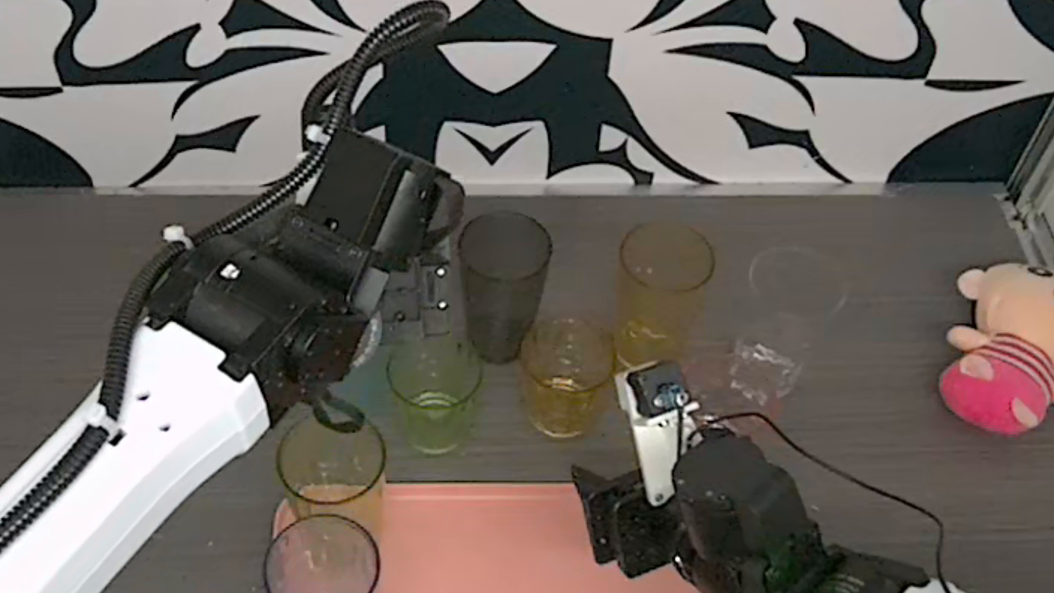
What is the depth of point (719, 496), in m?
0.652
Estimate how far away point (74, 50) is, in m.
1.143
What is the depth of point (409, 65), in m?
1.170
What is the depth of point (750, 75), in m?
1.196
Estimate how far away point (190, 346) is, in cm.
51.1
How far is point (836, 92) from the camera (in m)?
1.204
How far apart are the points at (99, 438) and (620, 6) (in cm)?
80.5
